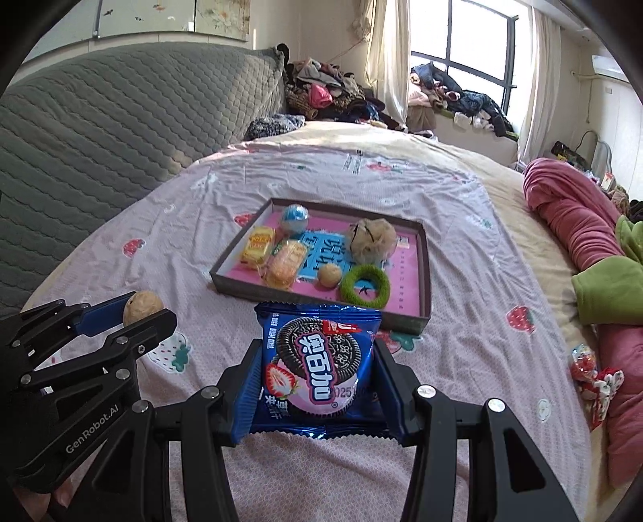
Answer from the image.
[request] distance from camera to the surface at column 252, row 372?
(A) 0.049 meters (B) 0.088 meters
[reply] (B)
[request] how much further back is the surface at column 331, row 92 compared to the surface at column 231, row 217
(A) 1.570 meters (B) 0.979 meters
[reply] (B)
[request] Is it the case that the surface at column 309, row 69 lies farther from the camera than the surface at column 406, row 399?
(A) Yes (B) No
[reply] (A)
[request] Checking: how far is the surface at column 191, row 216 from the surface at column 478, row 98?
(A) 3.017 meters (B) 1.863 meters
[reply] (A)
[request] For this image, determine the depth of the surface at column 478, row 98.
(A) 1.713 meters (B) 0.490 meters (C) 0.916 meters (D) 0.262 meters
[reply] (A)
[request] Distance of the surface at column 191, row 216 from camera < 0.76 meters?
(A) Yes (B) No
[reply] (A)
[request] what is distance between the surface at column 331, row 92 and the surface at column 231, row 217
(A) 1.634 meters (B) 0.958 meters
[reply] (A)
